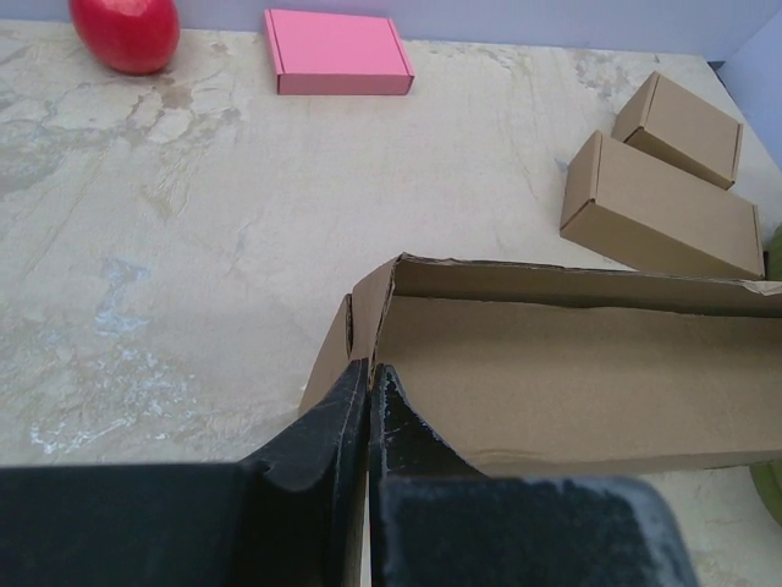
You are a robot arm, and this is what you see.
<question>If the camera turned away from the red ball by mistake, from which edge of the view would the red ball leave, right or left?
[A] left [B] right</question>
<answer>A</answer>
<question>Turn this photo upside down. Is the gripper then to the left or right of the red ball?
[A] left [B] right</question>
<answer>A</answer>
<question>Of the two upright gridlines in a rule-of-thirds overlay, which one, left or right, is more distant from the cardboard at (633, 208)?
[A] left [B] right</question>
<answer>A</answer>
